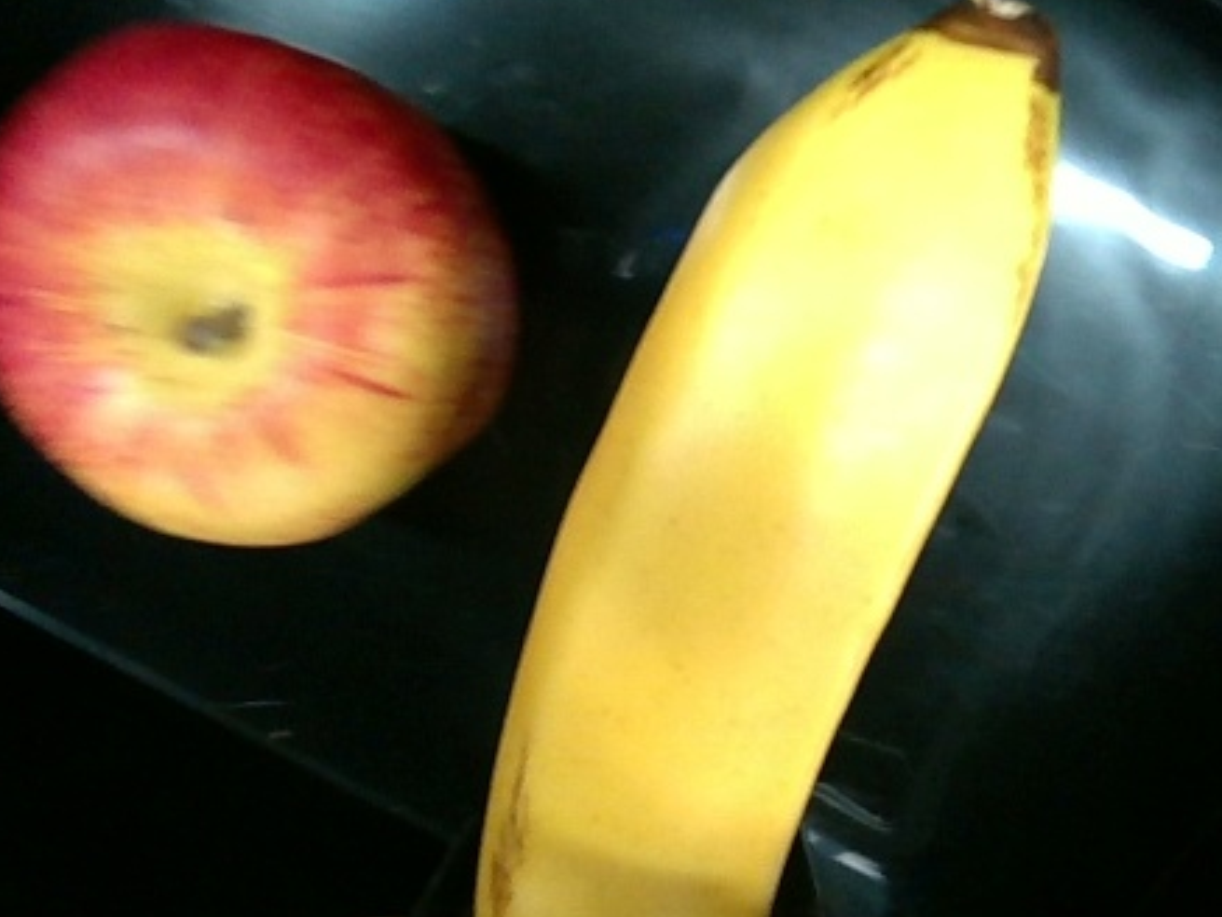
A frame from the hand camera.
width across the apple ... 7 cm
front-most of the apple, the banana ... The banana
